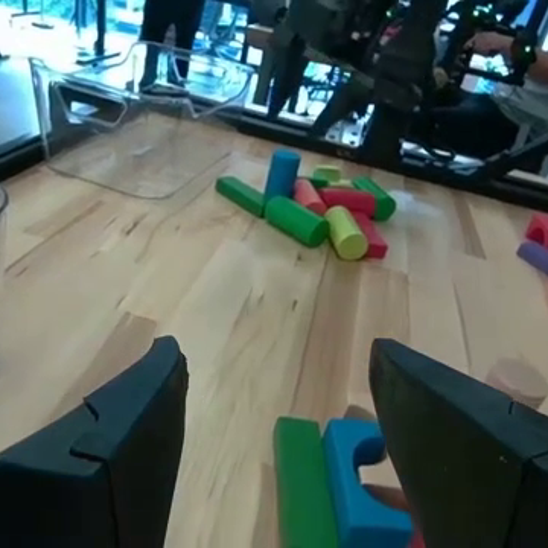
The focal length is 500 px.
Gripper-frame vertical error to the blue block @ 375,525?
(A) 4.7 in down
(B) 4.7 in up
(A) 4.7 in down
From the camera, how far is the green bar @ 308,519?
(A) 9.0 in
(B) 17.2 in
(A) 9.0 in
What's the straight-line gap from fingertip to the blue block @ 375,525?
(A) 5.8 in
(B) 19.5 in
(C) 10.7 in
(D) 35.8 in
(A) 5.8 in
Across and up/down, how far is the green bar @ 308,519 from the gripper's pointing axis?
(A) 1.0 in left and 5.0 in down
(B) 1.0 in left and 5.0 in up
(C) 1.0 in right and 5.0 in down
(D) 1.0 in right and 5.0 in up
(C) 1.0 in right and 5.0 in down
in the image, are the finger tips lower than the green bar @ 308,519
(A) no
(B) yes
(A) no
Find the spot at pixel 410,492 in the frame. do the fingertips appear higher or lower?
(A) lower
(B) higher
(B) higher
